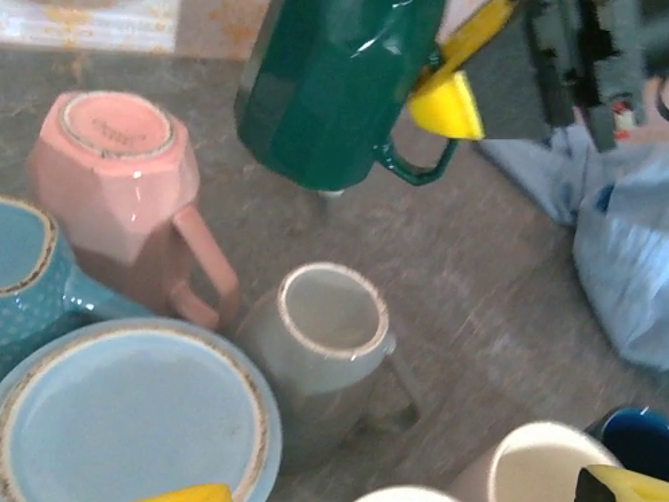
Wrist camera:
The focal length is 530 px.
[request] If this photo were printed on thin paper and viewed through the back against a light, would the pink upturned mug at (x=109, y=151) appear to the right or left of the grey mug at (x=325, y=339)?
[reply] Right
[request] Suppose the pink upturned mug at (x=109, y=151) is pushed on its right side, camera view. Does it slide toward the green mug at (x=336, y=78)?
[reply] No
